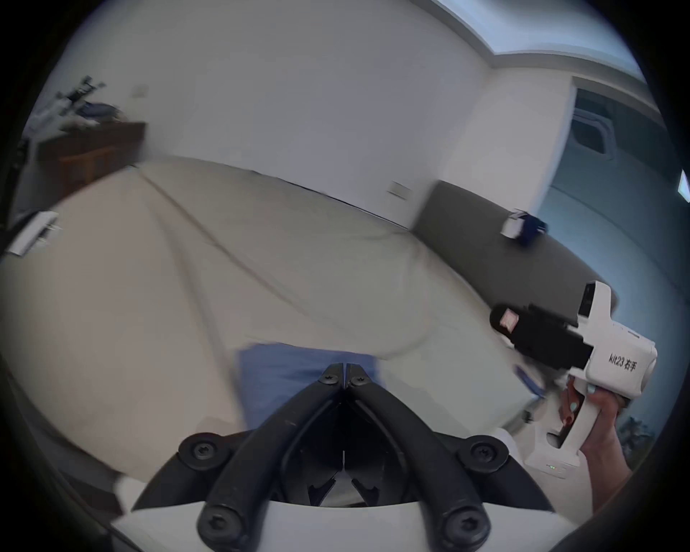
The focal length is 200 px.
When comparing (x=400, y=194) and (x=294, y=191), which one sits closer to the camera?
(x=294, y=191)

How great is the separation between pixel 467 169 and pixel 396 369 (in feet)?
5.087

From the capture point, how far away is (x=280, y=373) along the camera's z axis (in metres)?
0.259

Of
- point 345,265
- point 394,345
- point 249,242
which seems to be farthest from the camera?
point 345,265

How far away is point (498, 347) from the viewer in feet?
2.039

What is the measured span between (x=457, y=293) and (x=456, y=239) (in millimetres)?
491

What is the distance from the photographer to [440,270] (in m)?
1.063

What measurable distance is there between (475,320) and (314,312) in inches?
27.16

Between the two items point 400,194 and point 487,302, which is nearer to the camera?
point 487,302

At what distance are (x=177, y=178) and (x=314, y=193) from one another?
85.9cm

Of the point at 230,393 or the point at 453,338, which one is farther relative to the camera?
the point at 453,338

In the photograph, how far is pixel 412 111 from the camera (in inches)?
43.47

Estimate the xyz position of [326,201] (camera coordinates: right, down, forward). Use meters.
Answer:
(-0.120, -0.468, 1.216)

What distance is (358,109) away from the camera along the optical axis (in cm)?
105.8

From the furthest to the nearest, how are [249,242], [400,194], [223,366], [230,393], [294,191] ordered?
1. [400,194]
2. [294,191]
3. [249,242]
4. [223,366]
5. [230,393]

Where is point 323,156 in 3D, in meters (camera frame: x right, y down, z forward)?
(-0.146, -0.810, 1.221)

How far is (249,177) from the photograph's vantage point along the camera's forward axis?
1.031m

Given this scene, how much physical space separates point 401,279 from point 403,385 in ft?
1.472

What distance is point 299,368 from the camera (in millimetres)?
275

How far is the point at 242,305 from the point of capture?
33.6cm

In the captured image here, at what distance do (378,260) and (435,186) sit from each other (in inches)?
44.51

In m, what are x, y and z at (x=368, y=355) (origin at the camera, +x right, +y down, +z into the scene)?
(0.043, 0.148, 0.365)

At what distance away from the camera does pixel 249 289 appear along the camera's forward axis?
37.5 cm
